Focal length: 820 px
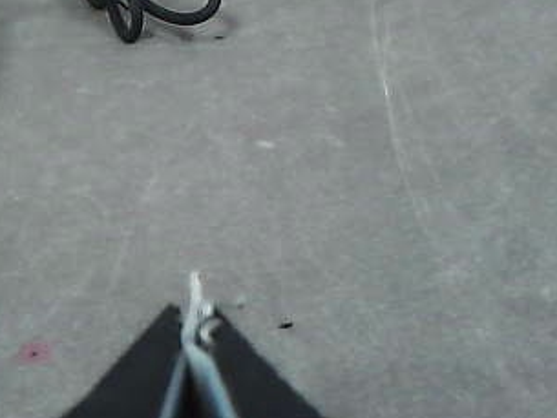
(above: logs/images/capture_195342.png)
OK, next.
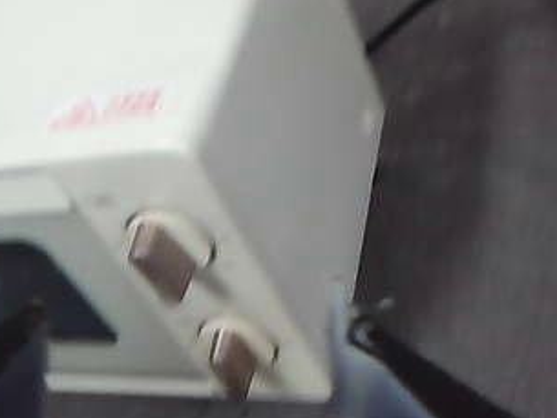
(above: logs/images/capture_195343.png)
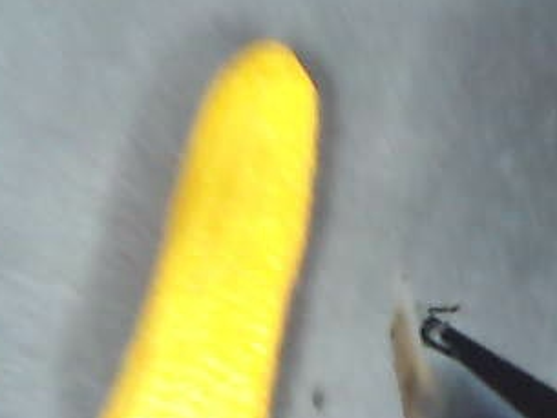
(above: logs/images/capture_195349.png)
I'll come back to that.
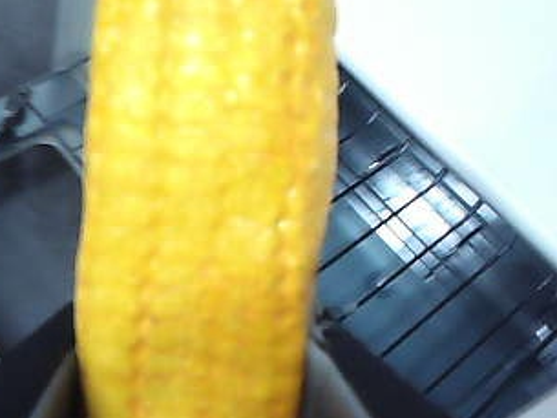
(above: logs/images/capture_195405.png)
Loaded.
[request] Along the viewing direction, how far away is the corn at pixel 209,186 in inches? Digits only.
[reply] 4
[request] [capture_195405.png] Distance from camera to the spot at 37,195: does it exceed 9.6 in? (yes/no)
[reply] Yes.
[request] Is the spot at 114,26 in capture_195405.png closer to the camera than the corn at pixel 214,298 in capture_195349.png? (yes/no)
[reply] Yes.
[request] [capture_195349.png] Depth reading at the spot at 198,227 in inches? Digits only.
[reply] 8
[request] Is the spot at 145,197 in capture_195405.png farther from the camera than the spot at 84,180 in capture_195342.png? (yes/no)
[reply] No.
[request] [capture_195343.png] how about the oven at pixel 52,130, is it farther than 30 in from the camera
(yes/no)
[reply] No.
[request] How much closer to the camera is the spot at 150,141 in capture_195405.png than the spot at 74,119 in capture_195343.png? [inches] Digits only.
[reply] 8
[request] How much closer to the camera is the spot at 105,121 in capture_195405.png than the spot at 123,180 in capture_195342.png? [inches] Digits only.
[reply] 11
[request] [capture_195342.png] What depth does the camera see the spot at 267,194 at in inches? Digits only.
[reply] 14
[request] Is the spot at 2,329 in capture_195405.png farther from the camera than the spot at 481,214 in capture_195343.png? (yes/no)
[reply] No.
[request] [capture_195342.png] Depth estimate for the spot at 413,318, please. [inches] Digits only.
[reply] 12
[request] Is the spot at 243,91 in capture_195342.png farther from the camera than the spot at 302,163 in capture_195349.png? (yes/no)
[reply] Yes.
